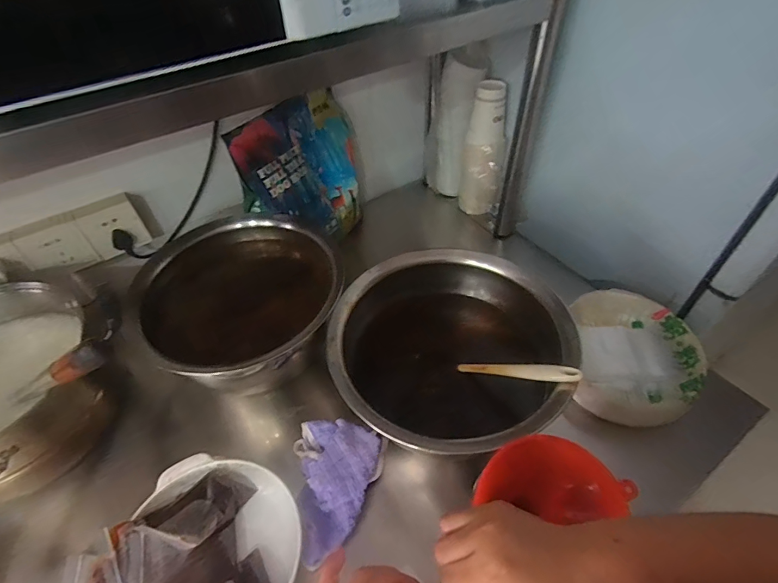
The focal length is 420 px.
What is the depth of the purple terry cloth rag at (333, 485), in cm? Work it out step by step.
Opposite edges: (307, 421), (318, 568)
Real span: about 19.2 cm
Span in pixels = sqrt((318 - 307)^2 + (568 - 421)^2) = 147 px
Depth = focal length * real span / span in pixels = 420 * 19.2 / 147 = 54.9 cm
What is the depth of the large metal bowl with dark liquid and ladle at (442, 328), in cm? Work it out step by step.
Opposite edges: (324, 351), (581, 351)
Real span: about 35.8 cm
Span in pixels = 581 - 324 = 257 px
Depth = focal length * real span / span in pixels = 420 * 35.8 / 257 = 58.5 cm
